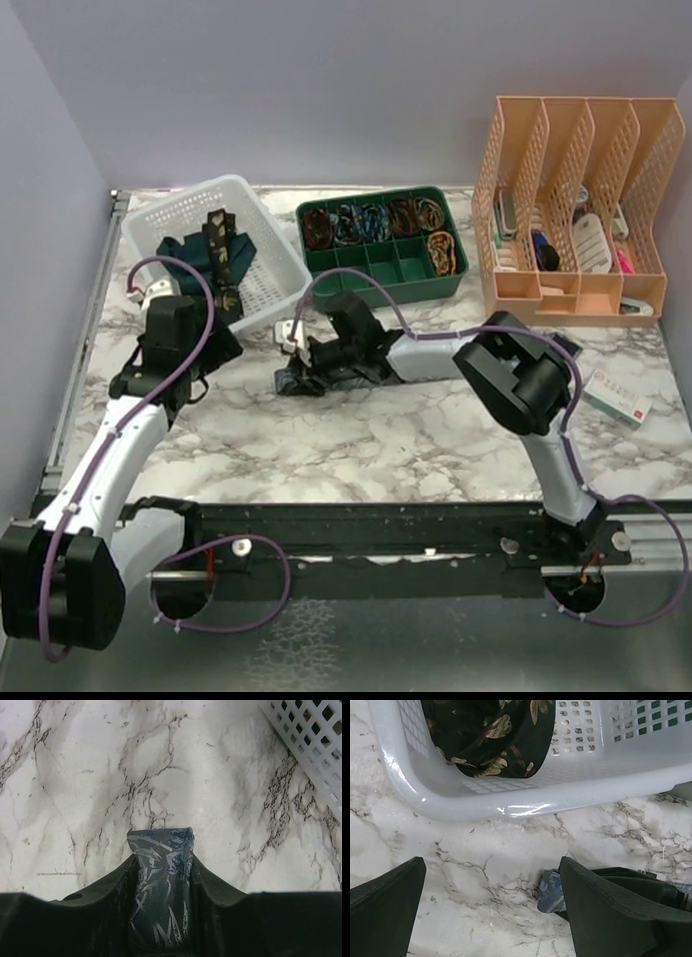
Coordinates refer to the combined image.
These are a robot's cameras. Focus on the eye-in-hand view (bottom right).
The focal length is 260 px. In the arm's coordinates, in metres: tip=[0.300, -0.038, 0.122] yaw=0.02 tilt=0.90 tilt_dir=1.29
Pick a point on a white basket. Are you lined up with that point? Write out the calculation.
White basket: pixel (489, 805)
Going straight down, the gripper lands at: (458, 846)
Gap right in the image: about -0.001 m
Gap up in the image: about 0.033 m
Image right, in the arm's axes = (cos(yaw), sin(yaw)) = (cos(0.02), sin(0.02)) = (1.000, 0.020)
Image up, in the arm's axes = (-sin(yaw), cos(yaw)) = (-0.020, 1.000)
Move = gap right * image right + gap up * image up = -0.001 * (1.000, 0.020) + 0.033 * (-0.020, 1.000) = (-0.002, 0.033) m
New position = tip + move = (0.300, -0.038) + (-0.002, 0.033) = (0.298, -0.005) m
Length of the move = sqrt((-0.002)^2 + 0.033^2) = 0.033 m
Lined up (within 0.02 m)? 0.033 >= 0.02, so no
